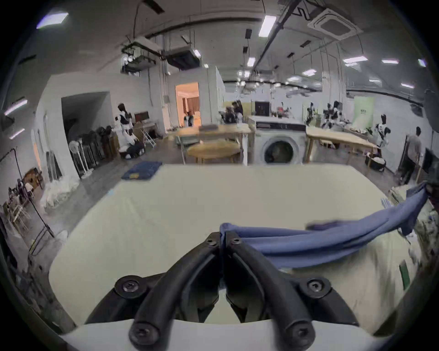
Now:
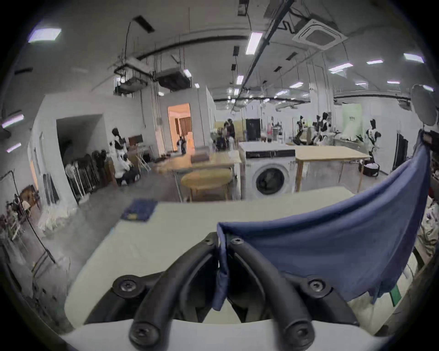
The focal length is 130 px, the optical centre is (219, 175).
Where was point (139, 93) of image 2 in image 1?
[146, 72]
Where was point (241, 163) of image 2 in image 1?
[250, 133]
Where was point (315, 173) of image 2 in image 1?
[323, 158]
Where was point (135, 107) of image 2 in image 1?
[142, 85]
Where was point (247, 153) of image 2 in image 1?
[257, 123]
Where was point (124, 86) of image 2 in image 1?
[132, 65]
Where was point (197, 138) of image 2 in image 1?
[204, 117]
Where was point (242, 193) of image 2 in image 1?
[249, 164]
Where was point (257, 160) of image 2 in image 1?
[267, 131]
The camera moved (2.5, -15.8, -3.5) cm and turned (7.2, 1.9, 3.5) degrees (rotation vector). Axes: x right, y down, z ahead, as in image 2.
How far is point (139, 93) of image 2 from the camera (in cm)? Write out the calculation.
Match in image 1: (146, 72)
Lens distortion: too large to triangulate
Depth ≈ 435.4 cm
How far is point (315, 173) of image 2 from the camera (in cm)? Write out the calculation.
Match in image 1: (323, 158)
Lens distortion: too large to triangulate
Depth ≈ 258.2 cm
